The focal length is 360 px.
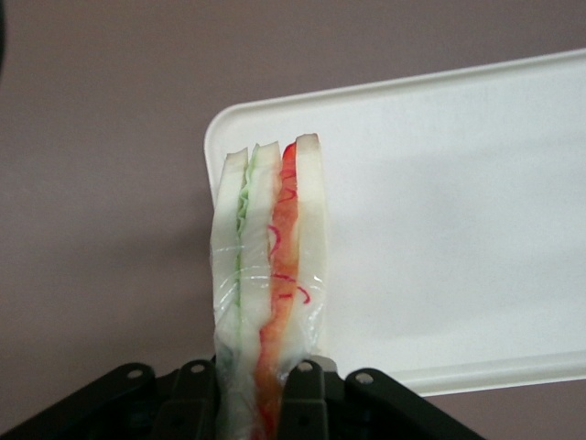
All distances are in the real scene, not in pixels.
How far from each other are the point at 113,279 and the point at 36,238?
0.079 metres

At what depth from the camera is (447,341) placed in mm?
309

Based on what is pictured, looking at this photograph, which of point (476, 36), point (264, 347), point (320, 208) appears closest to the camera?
point (264, 347)

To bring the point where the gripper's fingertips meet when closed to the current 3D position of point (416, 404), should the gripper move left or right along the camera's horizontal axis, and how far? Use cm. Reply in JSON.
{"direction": "right", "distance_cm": 4.5}

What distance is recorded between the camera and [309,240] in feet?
0.461

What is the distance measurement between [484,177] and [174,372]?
0.276 meters

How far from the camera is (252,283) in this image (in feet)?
0.438

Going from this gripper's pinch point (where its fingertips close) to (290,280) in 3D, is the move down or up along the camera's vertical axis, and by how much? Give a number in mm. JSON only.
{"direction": "up", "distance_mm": 32}

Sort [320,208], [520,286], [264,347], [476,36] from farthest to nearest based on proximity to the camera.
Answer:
[520,286] > [476,36] > [320,208] > [264,347]

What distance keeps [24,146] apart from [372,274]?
0.322m

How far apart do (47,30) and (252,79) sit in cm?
17.7

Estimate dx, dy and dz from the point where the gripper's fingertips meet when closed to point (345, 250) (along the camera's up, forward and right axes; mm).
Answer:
(30, 140, 55)

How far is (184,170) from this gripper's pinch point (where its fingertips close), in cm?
19.0

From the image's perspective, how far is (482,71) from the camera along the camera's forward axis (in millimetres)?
282

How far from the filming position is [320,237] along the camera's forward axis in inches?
5.59

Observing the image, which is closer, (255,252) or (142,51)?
(255,252)

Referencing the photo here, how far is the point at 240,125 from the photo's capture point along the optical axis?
0.294 m

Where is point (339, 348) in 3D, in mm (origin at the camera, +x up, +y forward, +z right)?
(-110, 314, 39)

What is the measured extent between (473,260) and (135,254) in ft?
0.961

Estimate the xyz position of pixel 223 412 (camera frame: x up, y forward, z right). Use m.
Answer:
(-0.060, 0.114, -0.023)

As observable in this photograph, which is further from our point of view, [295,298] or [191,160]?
[191,160]

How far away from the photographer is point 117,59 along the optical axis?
295 mm

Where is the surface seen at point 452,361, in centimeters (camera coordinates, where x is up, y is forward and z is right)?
(-12.0, 31.1, 13.8)

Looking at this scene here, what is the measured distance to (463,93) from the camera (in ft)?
0.933

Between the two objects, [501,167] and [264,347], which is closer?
[264,347]

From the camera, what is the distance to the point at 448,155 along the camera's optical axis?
0.952 feet

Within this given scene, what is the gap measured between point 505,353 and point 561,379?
5.4 centimetres
